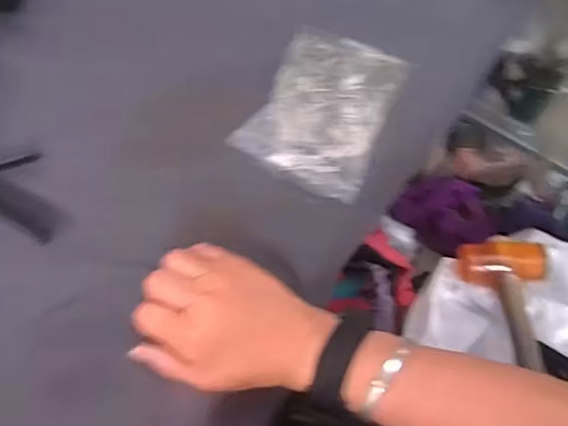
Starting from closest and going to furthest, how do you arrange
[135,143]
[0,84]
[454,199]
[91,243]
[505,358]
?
[91,243], [0,84], [135,143], [505,358], [454,199]

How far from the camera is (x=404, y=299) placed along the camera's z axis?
29.79 inches

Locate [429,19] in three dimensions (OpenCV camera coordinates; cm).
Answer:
(15.6, -20.9, 59.5)

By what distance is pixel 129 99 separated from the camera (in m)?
0.606

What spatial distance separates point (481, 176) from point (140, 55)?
0.668 metres

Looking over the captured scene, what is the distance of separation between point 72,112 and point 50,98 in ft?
0.083

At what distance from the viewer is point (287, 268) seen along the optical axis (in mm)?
421

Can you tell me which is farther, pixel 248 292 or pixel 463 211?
pixel 463 211

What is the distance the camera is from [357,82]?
48.8 centimetres

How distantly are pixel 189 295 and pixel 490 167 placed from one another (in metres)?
0.785

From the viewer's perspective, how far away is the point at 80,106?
1.900ft

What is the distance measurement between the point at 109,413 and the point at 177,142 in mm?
331

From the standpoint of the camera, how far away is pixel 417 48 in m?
0.604

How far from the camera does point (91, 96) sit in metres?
0.585

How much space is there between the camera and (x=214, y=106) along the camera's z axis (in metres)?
0.637

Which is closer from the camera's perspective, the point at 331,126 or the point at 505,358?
the point at 331,126

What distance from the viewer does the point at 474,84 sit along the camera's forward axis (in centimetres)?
58.6

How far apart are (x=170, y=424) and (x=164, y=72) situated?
39.5 cm

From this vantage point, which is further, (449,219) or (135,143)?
(449,219)

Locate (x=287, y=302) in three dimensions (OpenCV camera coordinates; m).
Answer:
(0.003, 0.060, 0.374)

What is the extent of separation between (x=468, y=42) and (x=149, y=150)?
1.183 ft

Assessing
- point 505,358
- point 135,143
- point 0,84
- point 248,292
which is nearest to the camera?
point 248,292

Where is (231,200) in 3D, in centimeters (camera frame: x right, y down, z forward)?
(-4.2, -1.0, 44.3)
